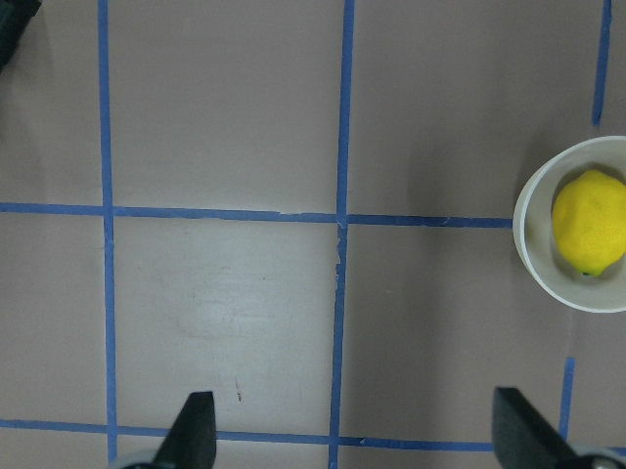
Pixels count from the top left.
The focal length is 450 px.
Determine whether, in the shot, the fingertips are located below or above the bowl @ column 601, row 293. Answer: below
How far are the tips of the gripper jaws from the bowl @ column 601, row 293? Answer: 35.8 cm
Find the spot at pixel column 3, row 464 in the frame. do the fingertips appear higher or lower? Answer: higher
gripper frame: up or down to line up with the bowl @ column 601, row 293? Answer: down
